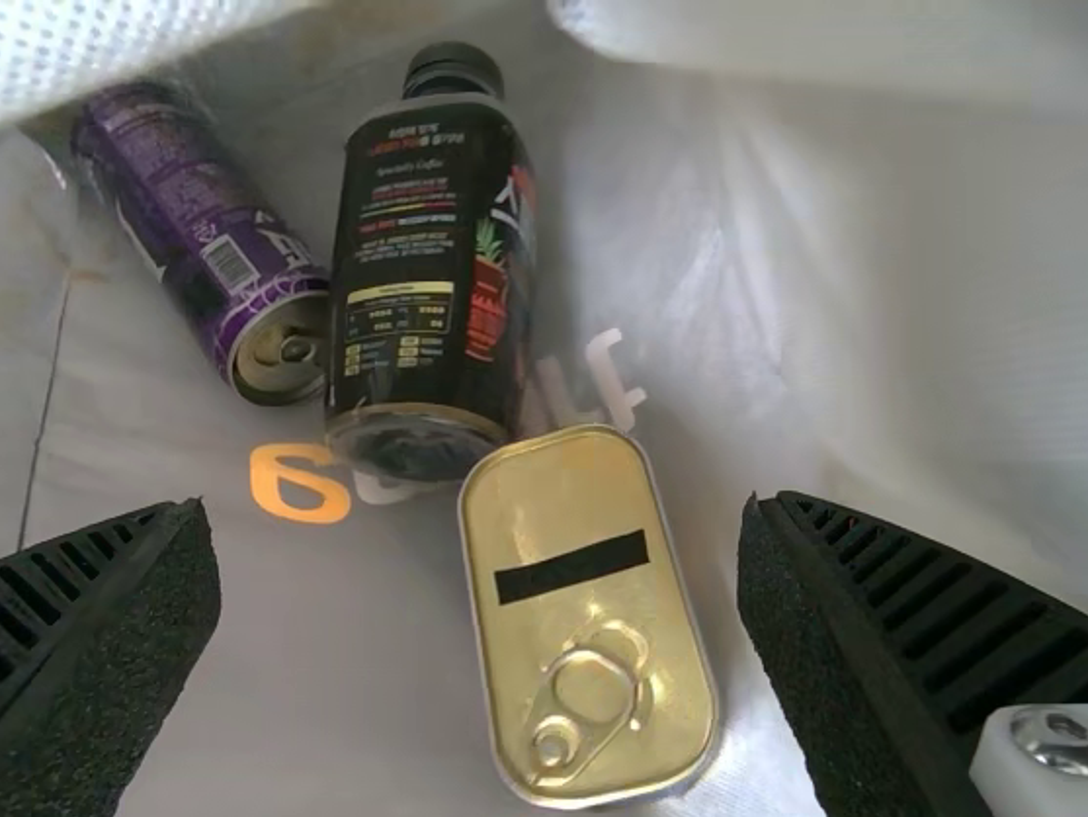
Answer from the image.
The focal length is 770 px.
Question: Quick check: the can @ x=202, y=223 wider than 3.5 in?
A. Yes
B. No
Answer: B

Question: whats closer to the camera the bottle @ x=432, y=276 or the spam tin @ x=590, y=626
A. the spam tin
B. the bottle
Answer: A

